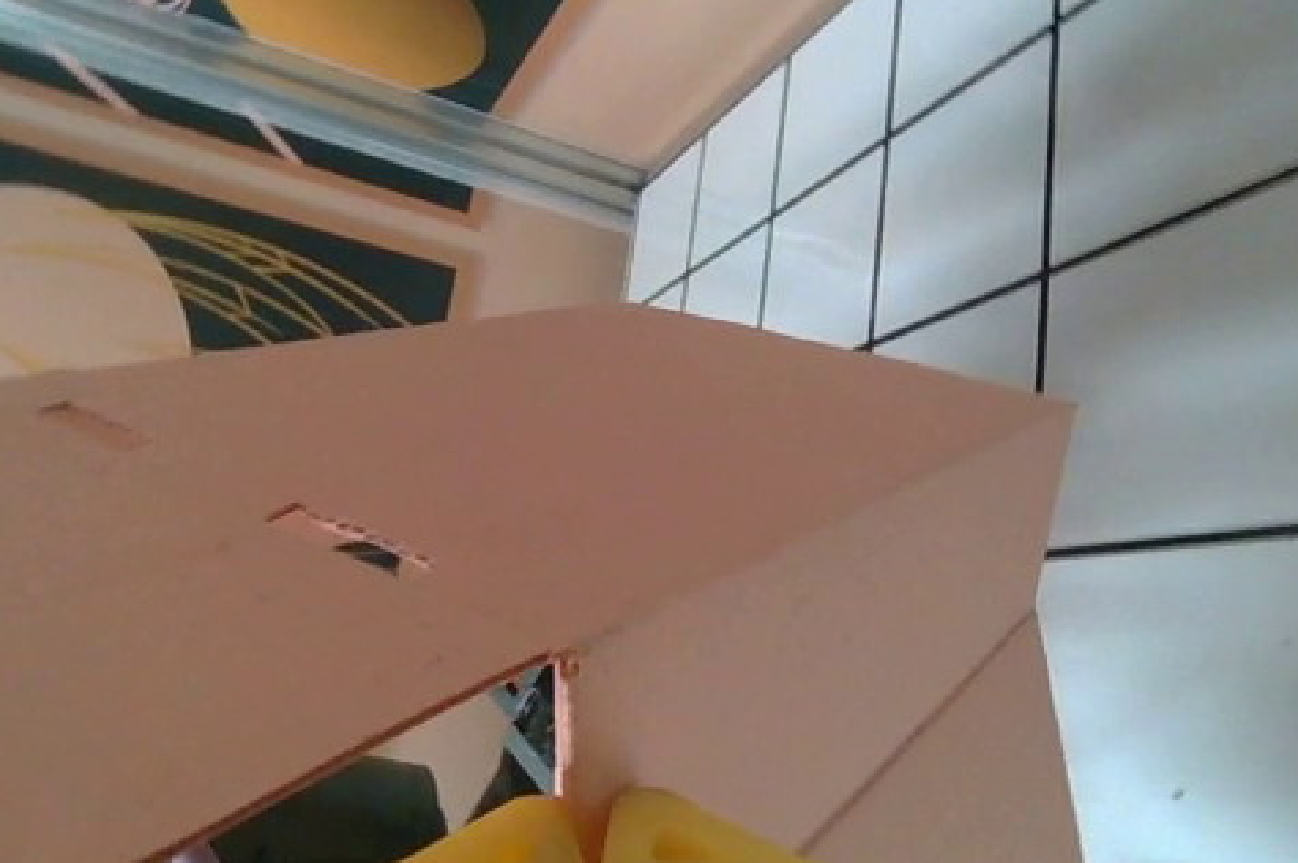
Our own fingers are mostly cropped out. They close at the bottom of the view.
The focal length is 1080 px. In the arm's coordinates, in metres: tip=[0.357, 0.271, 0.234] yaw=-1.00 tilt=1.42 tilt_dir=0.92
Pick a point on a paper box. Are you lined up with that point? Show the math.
Paper box: pixel (381, 506)
Where the gripper would land if it went straight down: (591, 860)
Gap right in the picture ≈ 0.000 m
Gap up in the picture ≈ 0.033 m
Picture right, in the arm's axes = (cos(yaw), sin(yaw)) = (cos(-1.00), sin(-1.00)) = (0.540, -0.841)
Picture up, in the arm's axes = (-sin(yaw), cos(yaw)) = (0.841, 0.540)
Move = gap right * picture right + gap up * picture up = 0.000 * (0.540, -0.841) + 0.033 * (0.841, 0.540) = (0.028, 0.018) m
Target = tip + move = (0.357, 0.271) + (0.028, 0.018) = (0.385, 0.289) m
Distance to move = sqrt(0.028^2 + 0.018^2) = 0.033 m
Lined up (within 0.02 m)? 0.033 >= 0.02, so no
